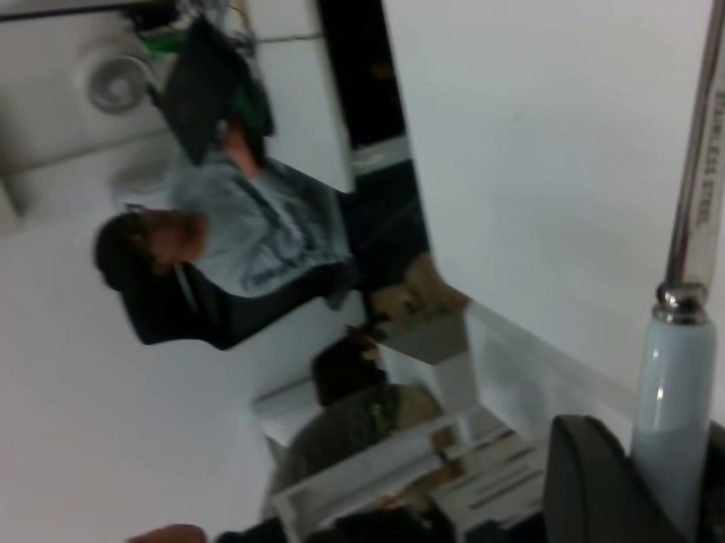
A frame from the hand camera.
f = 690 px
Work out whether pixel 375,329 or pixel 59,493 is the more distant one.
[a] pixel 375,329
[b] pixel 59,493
b
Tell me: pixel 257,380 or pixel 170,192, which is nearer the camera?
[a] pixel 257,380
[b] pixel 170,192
b
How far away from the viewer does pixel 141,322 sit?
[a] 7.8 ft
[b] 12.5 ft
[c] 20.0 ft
a
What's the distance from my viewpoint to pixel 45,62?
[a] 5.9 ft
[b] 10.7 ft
b
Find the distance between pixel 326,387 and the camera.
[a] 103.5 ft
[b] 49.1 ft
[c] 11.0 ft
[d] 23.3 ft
c
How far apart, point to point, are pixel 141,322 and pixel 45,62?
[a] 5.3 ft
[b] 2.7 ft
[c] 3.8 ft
a
